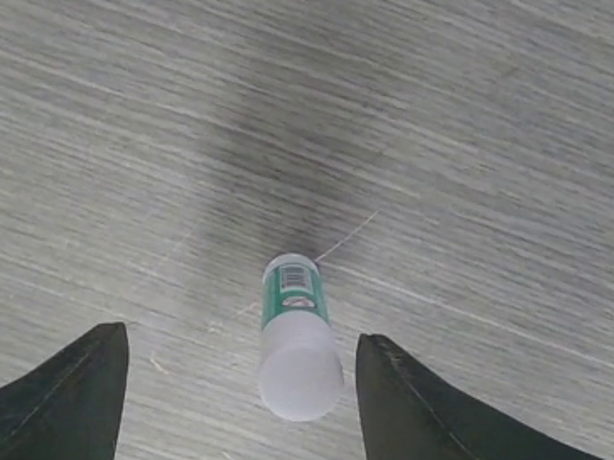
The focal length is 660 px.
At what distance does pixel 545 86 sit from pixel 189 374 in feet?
0.505

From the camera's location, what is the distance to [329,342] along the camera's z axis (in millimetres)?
155

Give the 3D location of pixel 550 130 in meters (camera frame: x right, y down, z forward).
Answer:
(0.078, -0.032, 0.222)

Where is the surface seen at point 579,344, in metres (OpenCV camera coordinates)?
(0.096, 0.041, 0.238)

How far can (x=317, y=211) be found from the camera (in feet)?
0.736

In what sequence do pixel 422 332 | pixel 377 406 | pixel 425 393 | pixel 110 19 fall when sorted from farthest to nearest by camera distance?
pixel 422 332 → pixel 110 19 → pixel 377 406 → pixel 425 393

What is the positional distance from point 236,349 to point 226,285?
2.4cm

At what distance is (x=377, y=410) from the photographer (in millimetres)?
127

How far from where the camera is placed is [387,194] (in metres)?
0.224

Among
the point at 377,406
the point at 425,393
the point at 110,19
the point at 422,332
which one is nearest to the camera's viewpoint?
the point at 425,393

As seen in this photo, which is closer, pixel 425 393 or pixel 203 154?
pixel 425 393

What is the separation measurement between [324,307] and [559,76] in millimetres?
109

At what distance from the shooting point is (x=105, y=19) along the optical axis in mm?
208

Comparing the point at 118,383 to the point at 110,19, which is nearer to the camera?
the point at 118,383

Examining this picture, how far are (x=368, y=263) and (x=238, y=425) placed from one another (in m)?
0.077

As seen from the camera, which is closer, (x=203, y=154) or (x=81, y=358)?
(x=81, y=358)

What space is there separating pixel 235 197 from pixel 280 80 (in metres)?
0.041

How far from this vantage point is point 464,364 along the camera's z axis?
0.238m

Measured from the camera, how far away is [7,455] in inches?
2.98

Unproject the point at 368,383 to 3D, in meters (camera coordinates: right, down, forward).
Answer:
(0.013, 0.032, 0.136)

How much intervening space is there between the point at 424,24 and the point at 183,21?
76 millimetres

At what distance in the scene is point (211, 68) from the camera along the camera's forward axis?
8.39 inches

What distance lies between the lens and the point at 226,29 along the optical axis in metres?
0.211
